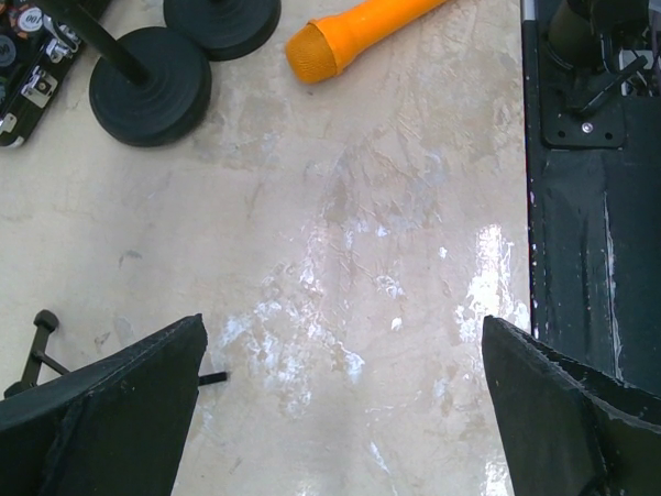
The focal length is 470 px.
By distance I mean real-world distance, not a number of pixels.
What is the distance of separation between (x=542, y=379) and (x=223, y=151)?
0.376 metres

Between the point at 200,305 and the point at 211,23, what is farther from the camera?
the point at 211,23

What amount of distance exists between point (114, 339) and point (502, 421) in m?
0.351

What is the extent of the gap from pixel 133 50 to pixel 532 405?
17.61 inches

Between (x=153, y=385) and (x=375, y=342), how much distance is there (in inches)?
10.93

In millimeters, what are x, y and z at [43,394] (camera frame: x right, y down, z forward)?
(-52, 27, 90)

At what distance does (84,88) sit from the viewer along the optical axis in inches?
17.86

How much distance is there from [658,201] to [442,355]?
22.3 cm

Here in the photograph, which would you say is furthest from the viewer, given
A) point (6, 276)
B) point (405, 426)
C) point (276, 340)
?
point (6, 276)

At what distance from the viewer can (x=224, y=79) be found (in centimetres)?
44.3

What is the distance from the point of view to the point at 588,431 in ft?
0.249

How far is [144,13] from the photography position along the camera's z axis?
46.8cm

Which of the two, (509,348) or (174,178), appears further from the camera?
(174,178)

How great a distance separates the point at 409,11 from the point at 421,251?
0.215m

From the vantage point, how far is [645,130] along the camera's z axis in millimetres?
386

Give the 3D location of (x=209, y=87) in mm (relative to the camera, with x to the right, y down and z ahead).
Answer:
(-107, -143, 431)

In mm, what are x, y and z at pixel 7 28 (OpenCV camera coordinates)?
(-285, -194, 438)

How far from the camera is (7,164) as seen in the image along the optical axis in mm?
442

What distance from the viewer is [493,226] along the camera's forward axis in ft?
1.275

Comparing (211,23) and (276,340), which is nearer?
(276,340)

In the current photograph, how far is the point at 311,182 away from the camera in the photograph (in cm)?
41.2

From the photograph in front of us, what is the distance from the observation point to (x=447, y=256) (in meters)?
0.386

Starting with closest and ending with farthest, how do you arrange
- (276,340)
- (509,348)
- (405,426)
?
(509,348) < (405,426) < (276,340)
